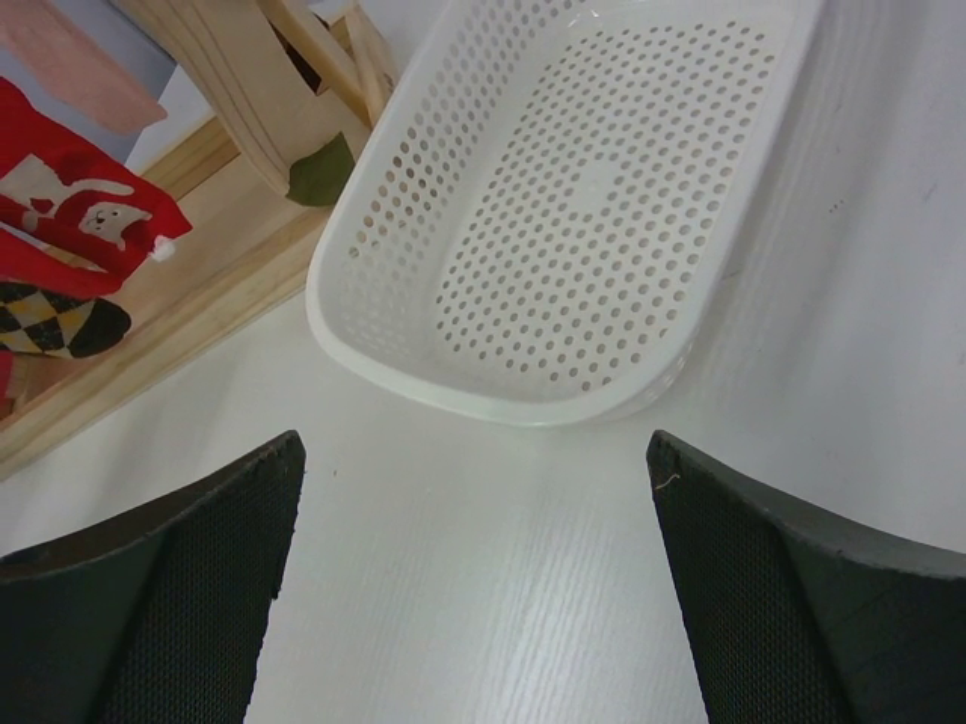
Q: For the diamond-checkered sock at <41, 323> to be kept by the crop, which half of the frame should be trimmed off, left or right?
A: Right
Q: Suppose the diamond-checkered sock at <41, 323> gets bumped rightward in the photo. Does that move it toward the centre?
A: Yes
